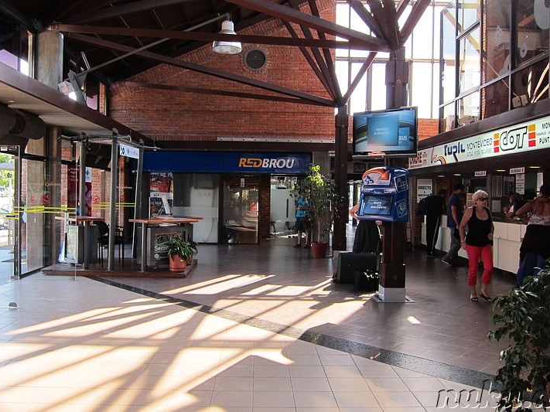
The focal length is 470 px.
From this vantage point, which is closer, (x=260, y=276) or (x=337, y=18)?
(x=260, y=276)

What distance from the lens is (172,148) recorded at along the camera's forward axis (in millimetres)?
13576

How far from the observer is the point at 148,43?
39.2 feet

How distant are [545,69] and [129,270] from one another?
808 cm

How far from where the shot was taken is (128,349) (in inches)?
175

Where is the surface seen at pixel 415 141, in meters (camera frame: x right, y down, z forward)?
(1.95, -0.89, 6.61)

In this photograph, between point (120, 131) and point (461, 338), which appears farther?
point (120, 131)

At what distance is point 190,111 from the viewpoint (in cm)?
1376

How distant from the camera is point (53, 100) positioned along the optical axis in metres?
6.77

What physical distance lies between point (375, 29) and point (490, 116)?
424 cm

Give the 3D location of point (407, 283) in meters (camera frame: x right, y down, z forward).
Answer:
(2.31, 1.35, 8.28)

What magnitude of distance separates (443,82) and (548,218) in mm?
6336

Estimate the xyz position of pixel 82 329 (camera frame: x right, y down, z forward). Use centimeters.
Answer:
(-208, 133, 506)

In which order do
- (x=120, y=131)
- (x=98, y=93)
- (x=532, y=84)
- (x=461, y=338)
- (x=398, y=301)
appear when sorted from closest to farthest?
1. (x=461, y=338)
2. (x=398, y=301)
3. (x=532, y=84)
4. (x=120, y=131)
5. (x=98, y=93)

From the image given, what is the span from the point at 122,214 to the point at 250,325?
953 centimetres

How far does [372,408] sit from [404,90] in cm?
486

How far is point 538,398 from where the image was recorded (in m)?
2.59

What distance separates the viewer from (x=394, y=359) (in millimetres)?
4379

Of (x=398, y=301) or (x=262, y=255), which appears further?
(x=262, y=255)

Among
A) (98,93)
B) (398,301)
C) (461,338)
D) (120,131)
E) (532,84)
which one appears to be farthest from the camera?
(98,93)

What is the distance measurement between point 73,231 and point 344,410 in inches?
274

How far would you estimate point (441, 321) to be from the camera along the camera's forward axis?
5.72 m

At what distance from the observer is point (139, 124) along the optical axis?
13699 mm
